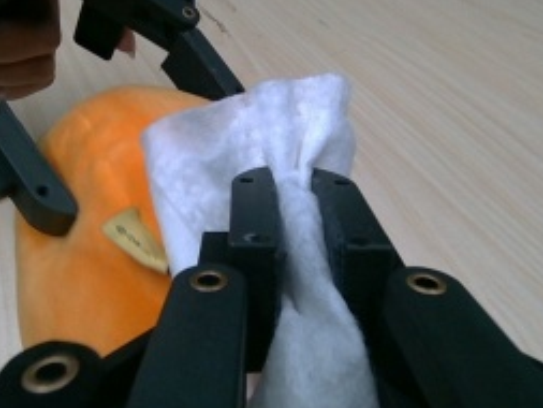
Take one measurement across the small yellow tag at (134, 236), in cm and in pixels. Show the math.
Real size ≈ 1.6 cm
Edge pixels: (114, 216), (166, 268)
Apparent size = √((166 - 114)² + (268 - 216)²) = 74 px
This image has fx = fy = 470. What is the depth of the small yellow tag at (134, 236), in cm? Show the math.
Depth = focal length · real size / apparent size = 470 · 1.6 / 74 = 10.2 cm
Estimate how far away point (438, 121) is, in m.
0.31
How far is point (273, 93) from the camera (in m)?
0.13
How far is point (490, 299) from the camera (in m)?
0.22
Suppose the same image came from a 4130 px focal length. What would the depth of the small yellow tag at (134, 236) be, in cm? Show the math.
Depth = focal length · real size / apparent size = 4130 · 1.6 / 74 = 89.3 cm
